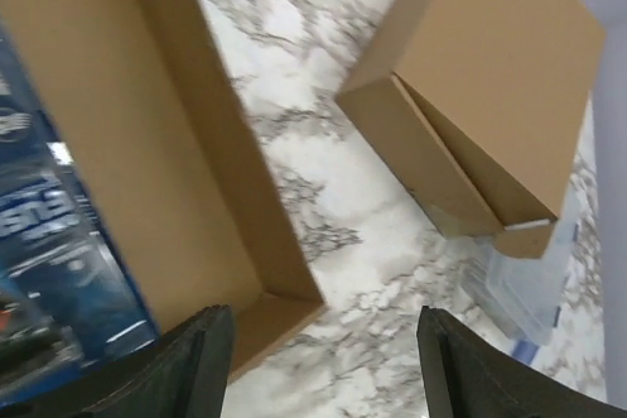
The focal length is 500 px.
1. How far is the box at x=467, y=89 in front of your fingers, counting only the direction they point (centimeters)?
~26.1cm.
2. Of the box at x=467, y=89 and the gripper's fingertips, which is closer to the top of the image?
The box at x=467, y=89.
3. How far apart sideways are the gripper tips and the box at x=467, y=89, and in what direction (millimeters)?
Right: 100mm.
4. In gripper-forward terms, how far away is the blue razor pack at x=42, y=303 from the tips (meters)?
~0.049m.
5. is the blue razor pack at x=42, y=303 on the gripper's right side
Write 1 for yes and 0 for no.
0
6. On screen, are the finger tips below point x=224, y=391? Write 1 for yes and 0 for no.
0.
